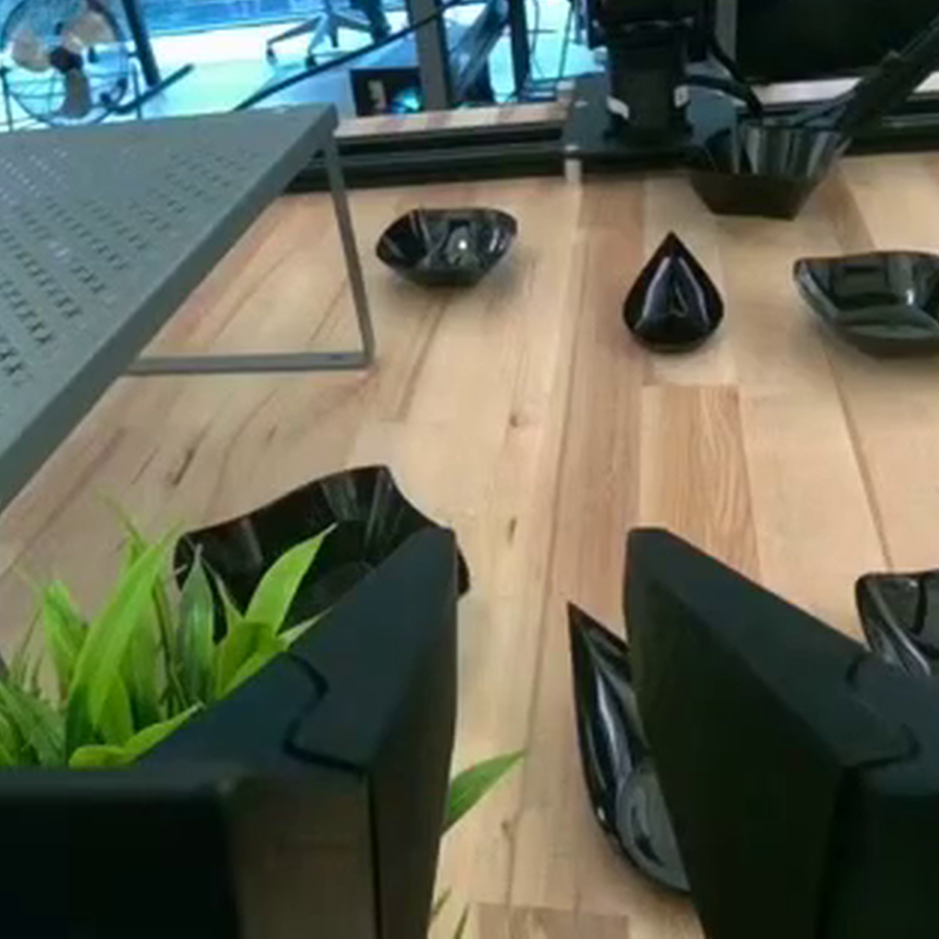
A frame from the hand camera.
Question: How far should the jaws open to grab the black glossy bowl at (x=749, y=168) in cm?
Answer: It's about 8.6 centimeters across.

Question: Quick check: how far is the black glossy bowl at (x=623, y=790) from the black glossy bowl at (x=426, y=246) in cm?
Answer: Best guess: 38.5 centimeters.

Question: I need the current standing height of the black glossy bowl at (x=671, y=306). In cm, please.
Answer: It's 2.6 centimeters tall.

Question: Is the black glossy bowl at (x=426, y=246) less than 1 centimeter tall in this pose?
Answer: Nope

